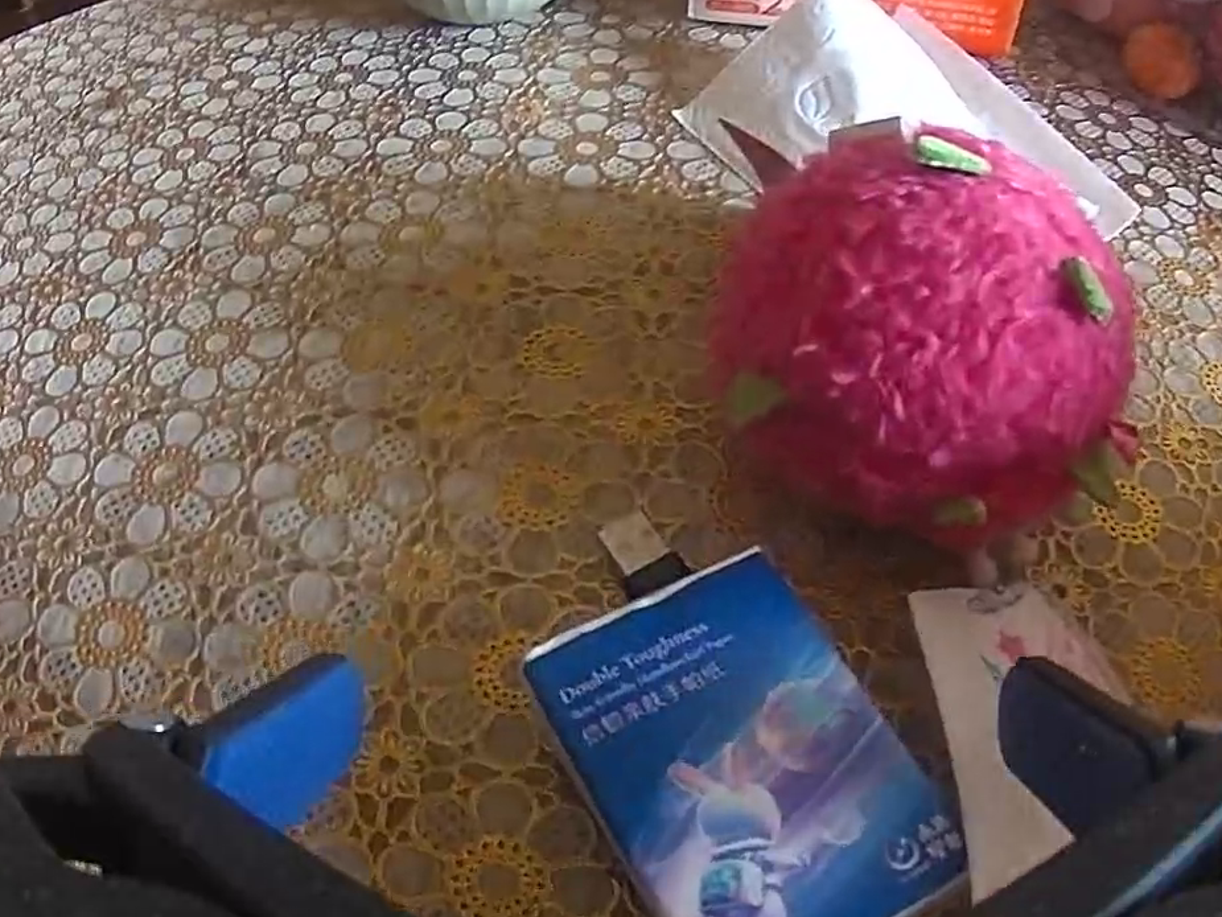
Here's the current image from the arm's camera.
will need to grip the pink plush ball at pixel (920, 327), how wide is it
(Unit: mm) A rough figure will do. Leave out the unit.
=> 95
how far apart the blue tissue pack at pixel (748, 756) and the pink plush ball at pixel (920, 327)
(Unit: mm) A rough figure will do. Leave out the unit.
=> 83
